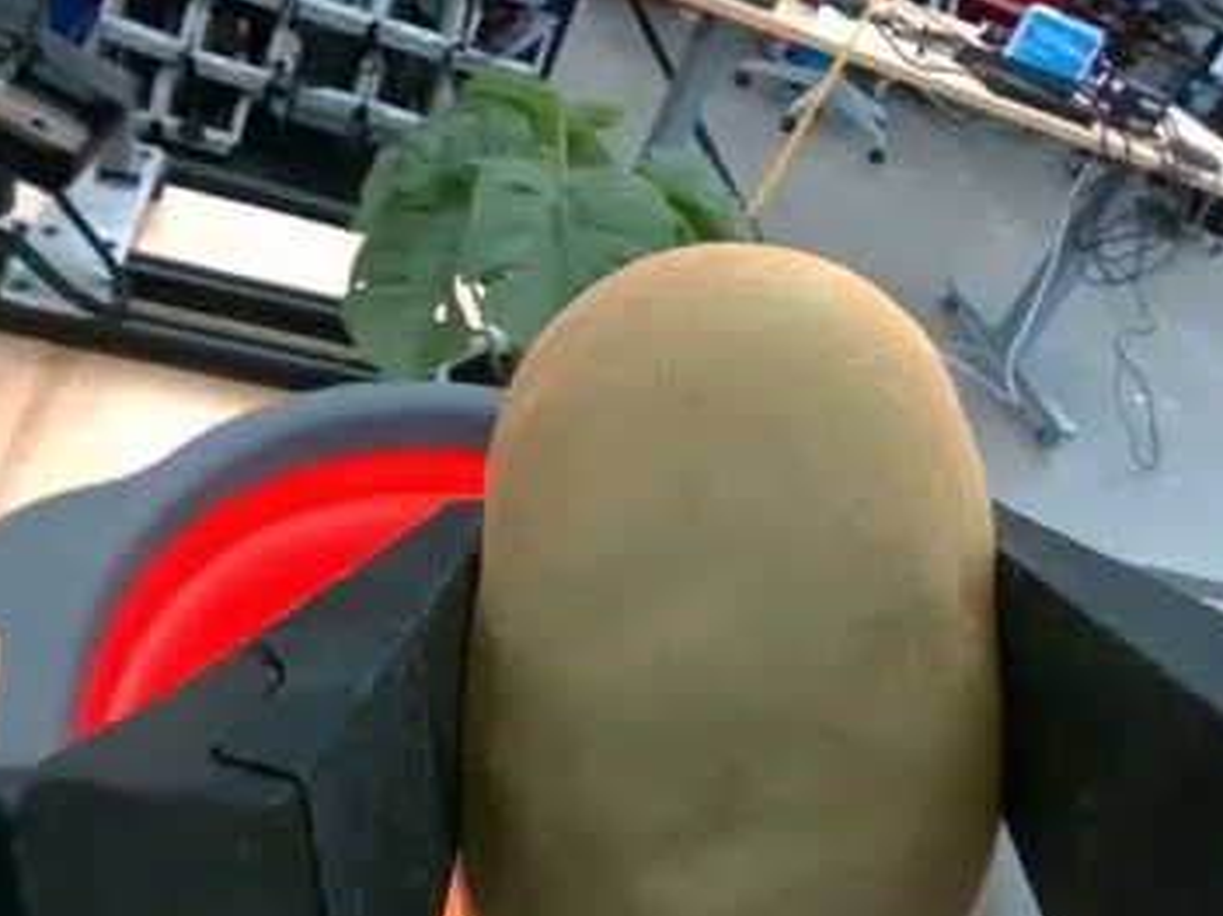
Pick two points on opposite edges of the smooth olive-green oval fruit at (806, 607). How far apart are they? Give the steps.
Physical size: about 4.1 cm
Endpoints: (475, 607), (991, 607)
Apparent size = 991 - 475 = 516 px
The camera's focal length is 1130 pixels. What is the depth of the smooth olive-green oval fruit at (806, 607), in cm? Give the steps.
Distance from the camera = focal length * physical size / apparent size = 1130 * 4.1 / 516 = 9.0 cm
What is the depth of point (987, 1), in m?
4.409
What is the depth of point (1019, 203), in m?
4.617
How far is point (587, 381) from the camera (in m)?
0.091
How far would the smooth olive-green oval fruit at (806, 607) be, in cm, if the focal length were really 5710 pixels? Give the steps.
Distance from the camera = focal length * physical size / apparent size = 5710 * 4.1 / 516 = 45.4 cm
